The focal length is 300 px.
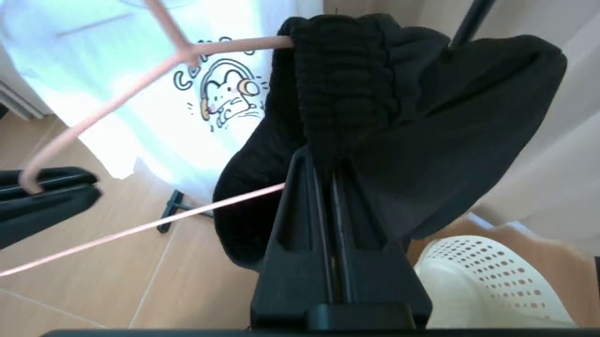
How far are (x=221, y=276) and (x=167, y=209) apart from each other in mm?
372

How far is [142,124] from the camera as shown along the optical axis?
0.534 meters

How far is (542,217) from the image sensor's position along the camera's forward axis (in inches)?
40.62

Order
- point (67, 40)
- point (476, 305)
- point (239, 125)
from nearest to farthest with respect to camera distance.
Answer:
point (67, 40)
point (239, 125)
point (476, 305)

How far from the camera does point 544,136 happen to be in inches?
26.39

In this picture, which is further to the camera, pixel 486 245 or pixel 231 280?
pixel 231 280

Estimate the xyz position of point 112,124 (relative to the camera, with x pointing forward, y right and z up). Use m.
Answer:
(0.480, -0.297, 0.069)

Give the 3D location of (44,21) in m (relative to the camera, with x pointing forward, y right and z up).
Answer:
(0.343, -0.292, 0.170)

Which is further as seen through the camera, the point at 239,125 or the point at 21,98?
the point at 21,98

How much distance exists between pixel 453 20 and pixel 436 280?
93.5cm

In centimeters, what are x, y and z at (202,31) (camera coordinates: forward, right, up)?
(46.0, -14.5, 20.9)

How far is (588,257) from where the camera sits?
117.7 cm

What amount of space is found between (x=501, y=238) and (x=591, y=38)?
96.4 centimetres

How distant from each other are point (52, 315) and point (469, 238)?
1509 mm

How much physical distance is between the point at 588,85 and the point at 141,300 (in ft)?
4.743

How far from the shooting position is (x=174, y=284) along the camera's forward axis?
118.3 cm

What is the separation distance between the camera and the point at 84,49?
0.378 m

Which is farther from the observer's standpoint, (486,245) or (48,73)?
(486,245)

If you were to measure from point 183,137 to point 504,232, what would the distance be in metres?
1.289

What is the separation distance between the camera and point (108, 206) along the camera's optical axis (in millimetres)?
1348

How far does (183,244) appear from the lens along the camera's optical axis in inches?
49.61

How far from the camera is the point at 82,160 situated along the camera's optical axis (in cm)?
146.9

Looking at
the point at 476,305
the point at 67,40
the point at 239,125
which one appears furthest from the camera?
the point at 476,305
